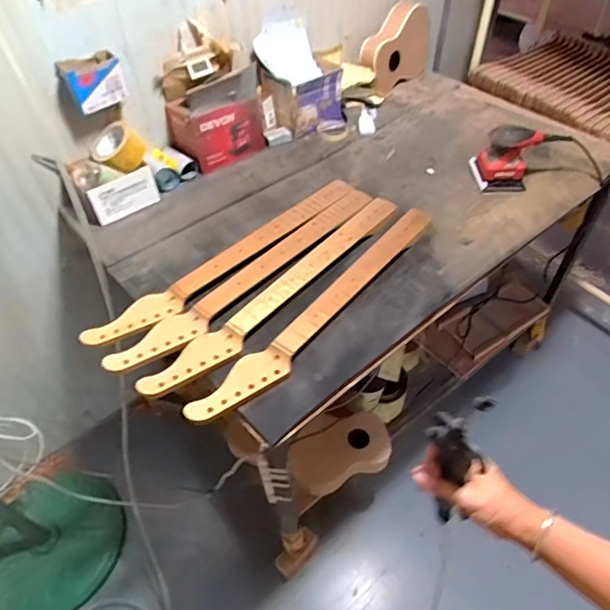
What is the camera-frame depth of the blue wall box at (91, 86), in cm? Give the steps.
Edge pixels: (59, 79), (120, 62)
True size parallel to the image plane: about 12.9 cm
Size in the image = sqrt((120 - 59)^2 + (79 - 62)^2) = 63 px
Focal length: about 480 px
Distance from the camera = focal length * true size / size in the image = 480 * 12.9 / 63 = 98.3 cm
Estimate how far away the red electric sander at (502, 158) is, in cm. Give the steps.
Edge pixels: (479, 189), (545, 134)
True size parallel to the image plane: about 19.9 cm
Size in the image = sqrt((545 - 479)^2 + (189 - 134)^2) = 86 px
Distance from the camera = focal length * true size / size in the image = 480 * 19.9 / 86 = 111.1 cm
